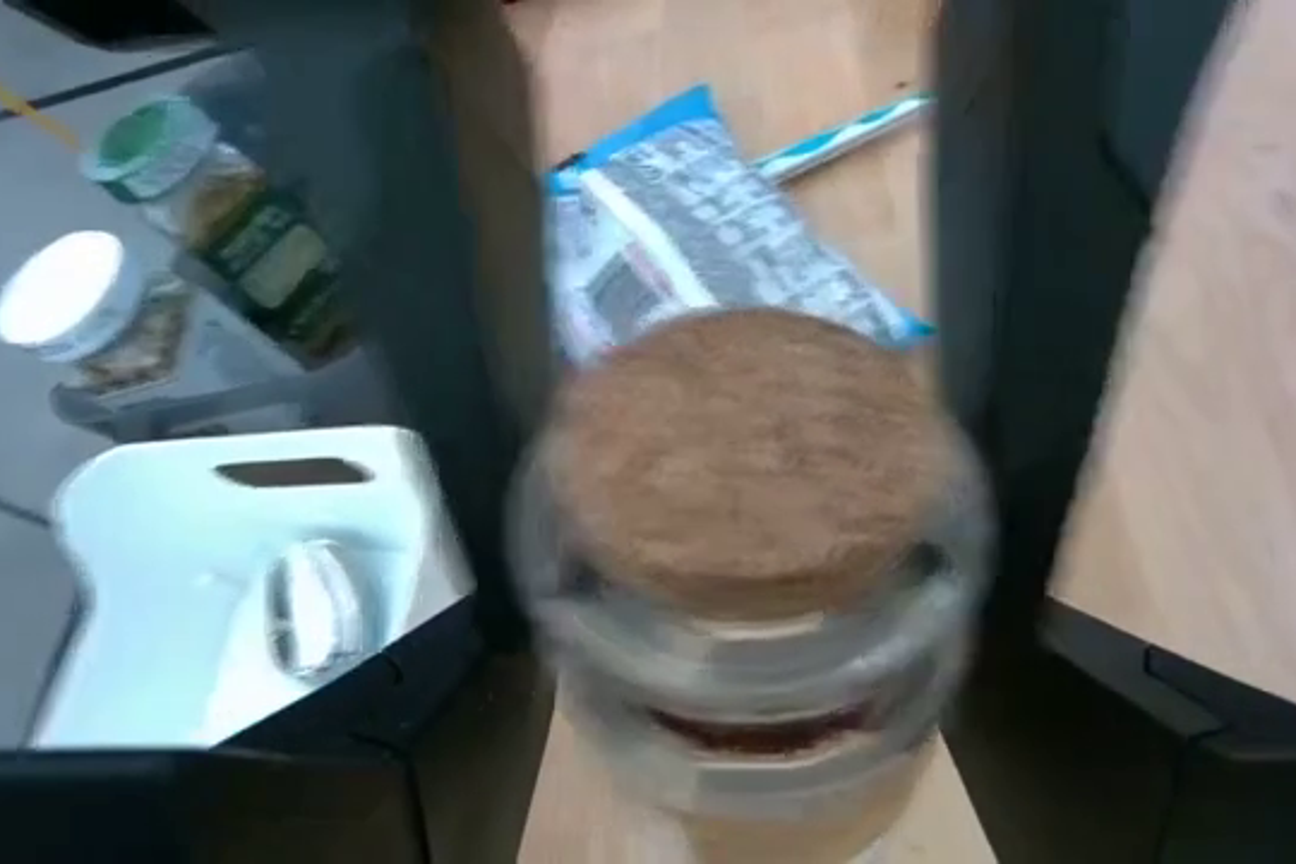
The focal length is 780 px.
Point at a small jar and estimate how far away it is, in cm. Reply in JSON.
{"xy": [140, 334], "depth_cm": 25.7}
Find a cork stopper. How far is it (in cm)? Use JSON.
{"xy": [750, 445], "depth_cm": 6.0}
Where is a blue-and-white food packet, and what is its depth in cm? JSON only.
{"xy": [680, 236], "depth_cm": 27.0}
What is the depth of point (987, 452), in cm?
6.2
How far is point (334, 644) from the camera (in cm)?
26.2
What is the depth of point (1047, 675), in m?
0.07
